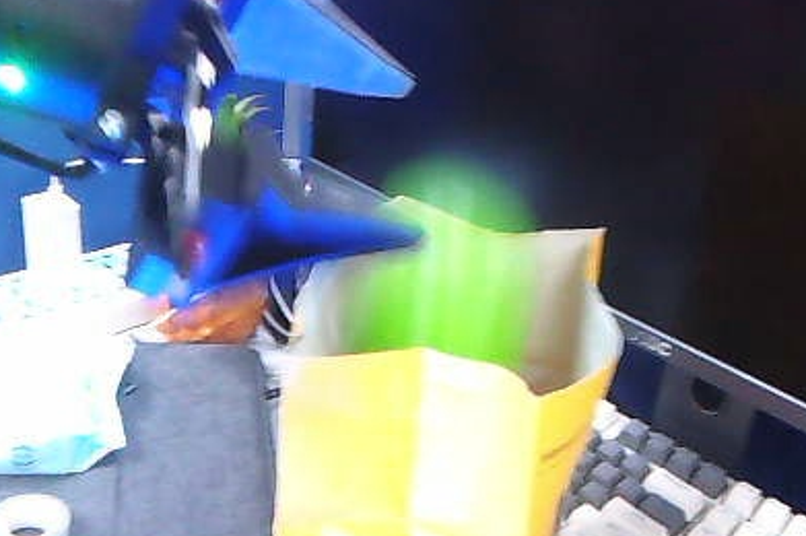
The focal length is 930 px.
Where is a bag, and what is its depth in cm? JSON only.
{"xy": [425, 464], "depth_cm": 30.6}
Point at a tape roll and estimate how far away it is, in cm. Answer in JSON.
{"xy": [27, 526], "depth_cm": 56.0}
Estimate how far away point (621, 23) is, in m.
0.499
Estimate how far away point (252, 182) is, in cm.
25.7
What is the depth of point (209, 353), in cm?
75.4
